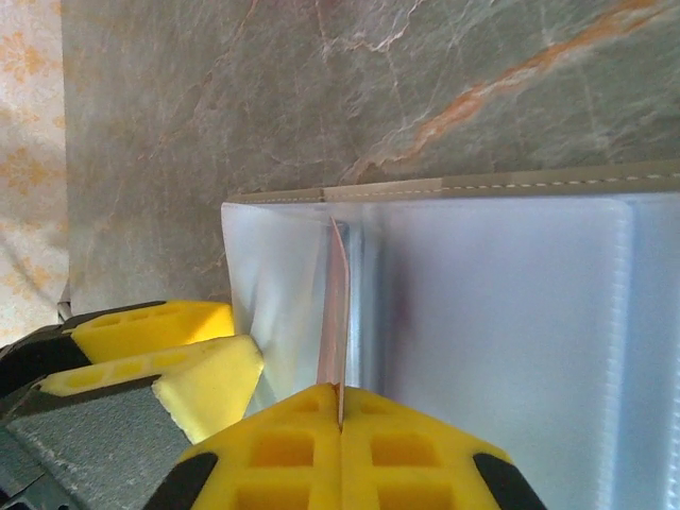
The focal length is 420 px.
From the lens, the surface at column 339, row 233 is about 12 cm away.
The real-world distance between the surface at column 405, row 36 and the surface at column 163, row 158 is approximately 18 cm.
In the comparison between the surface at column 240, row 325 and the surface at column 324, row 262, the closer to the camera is the surface at column 324, row 262.
